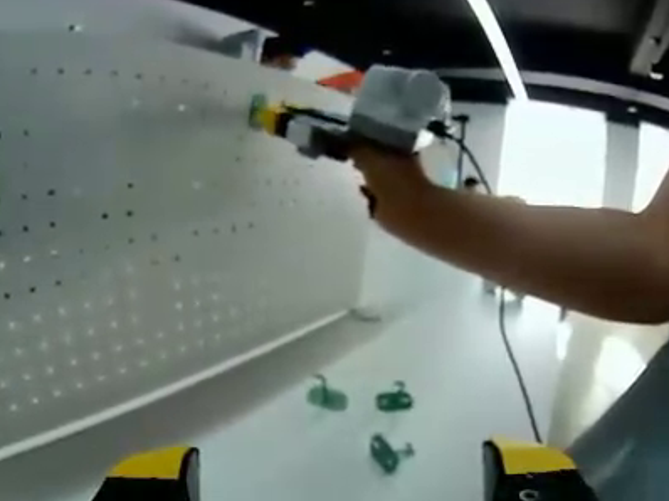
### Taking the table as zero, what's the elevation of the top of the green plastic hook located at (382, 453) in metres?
0.015 meters

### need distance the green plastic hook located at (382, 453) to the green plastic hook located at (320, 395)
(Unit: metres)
0.113 meters

